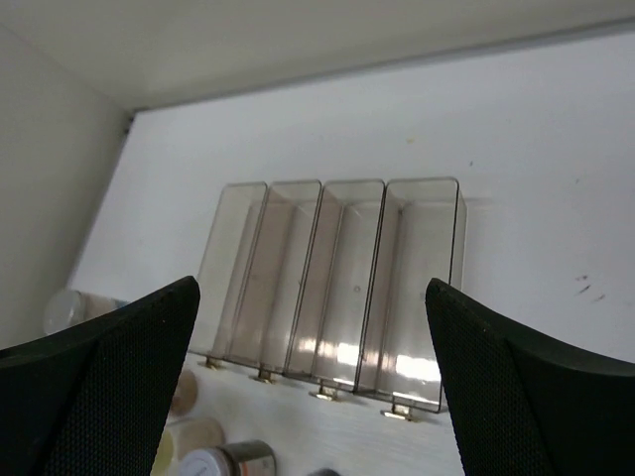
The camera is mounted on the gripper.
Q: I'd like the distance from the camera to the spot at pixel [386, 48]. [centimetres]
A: 56.6 cm
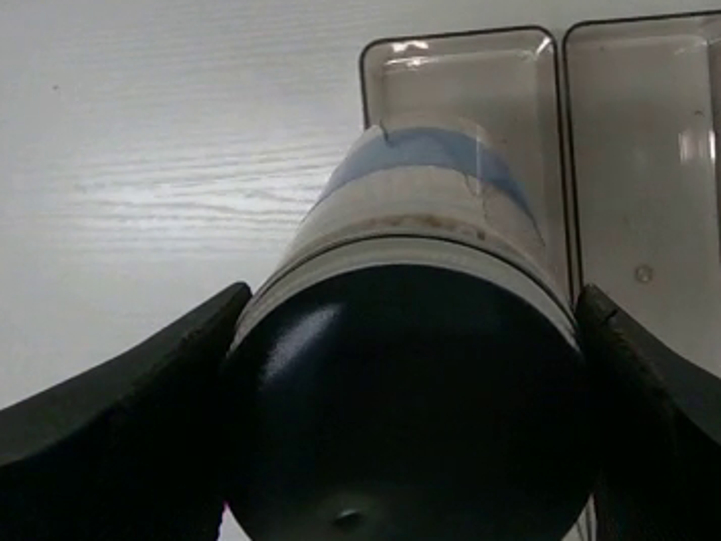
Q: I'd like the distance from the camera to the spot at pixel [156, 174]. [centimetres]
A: 38.7 cm
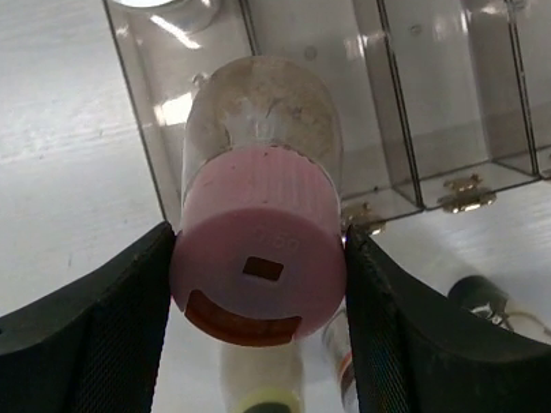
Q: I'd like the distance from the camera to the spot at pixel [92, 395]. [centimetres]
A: 8.4 cm
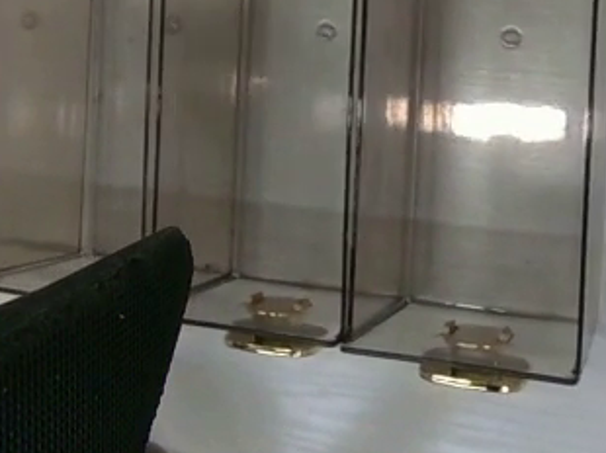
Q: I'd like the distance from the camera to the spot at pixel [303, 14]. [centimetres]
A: 32.4 cm
